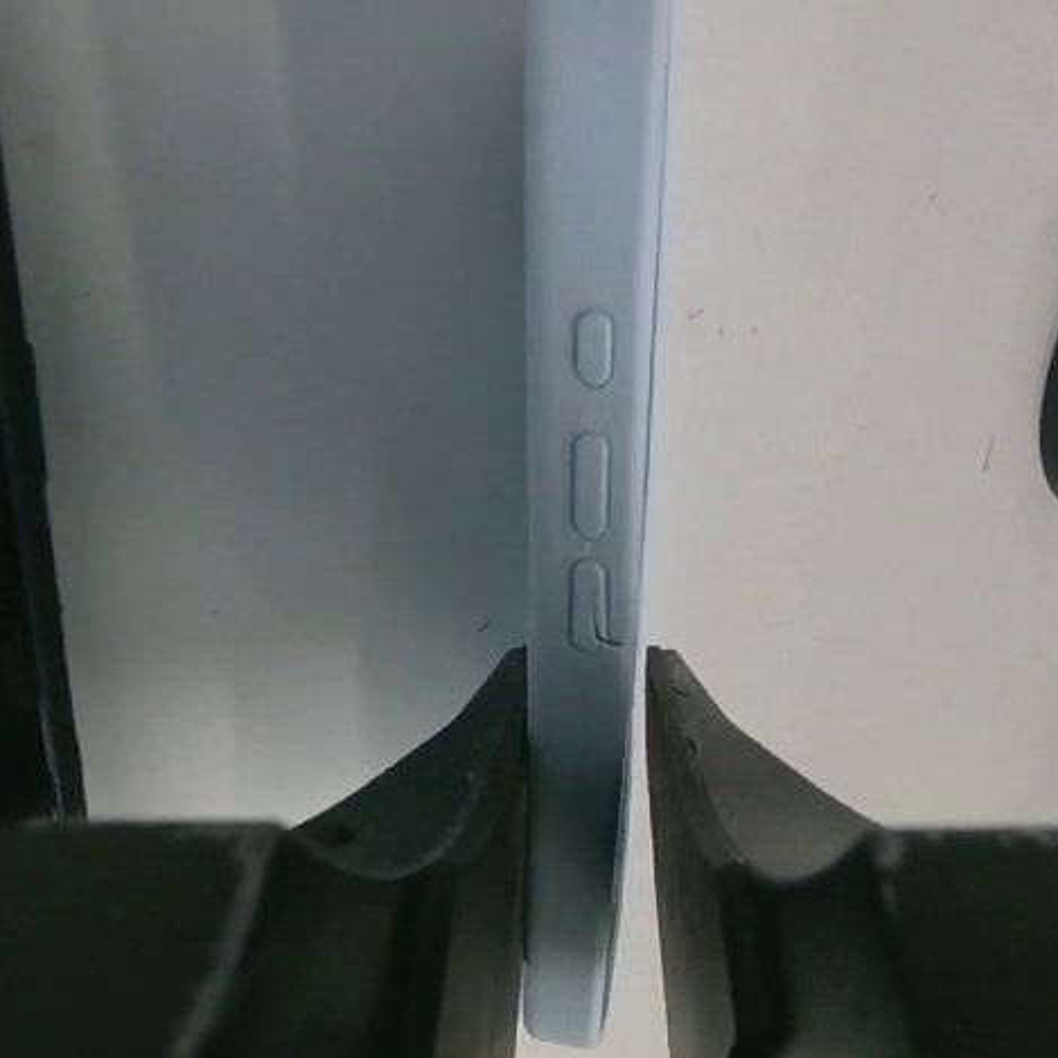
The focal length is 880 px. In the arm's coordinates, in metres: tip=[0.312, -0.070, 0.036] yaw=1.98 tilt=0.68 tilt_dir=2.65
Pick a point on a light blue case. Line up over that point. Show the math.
Light blue case: at (598, 50)
Spot straight below the gripper: (505, 575)
Gap right in the picture ≈ -0.013 m, after correcting for the viewing angle (in raw pixels, the point is right of the landing spot)
Gap up in the picture ≈ 0.088 m
Picture right, in the arm's axes = (cos(yaw), sin(yaw)) = (cos(1.98), sin(1.98)) = (-0.398, 0.917)
Picture up, in the arm's axes = (-sin(yaw), cos(yaw)) = (-0.917, -0.398)
Move = gap right × picture right + gap up × picture up = -0.013 × (-0.398, 0.917) + 0.088 × (-0.917, -0.398) = (-0.076, -0.047) m
Target = tip + move = (0.312, -0.070) + (-0.076, -0.047) = (0.236, -0.117) m
Distance to move = √((-0.076)² + (-0.047)²) = 0.089 m
Lined up before moving (within 0.02 m)? 0.089 ≥ 0.02, so no
